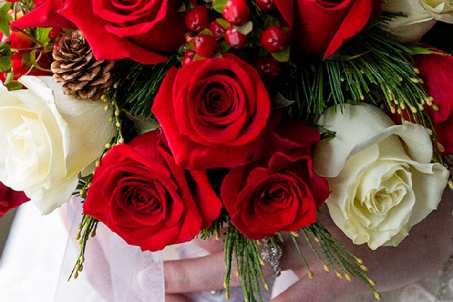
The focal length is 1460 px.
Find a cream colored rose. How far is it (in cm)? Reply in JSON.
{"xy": [377, 175], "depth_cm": 71.5}
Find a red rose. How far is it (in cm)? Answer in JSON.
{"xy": [150, 195], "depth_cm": 71.1}
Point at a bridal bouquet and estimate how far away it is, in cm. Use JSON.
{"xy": [234, 28], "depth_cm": 69.9}
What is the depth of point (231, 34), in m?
0.697
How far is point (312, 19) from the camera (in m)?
0.707
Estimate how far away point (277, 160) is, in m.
0.706
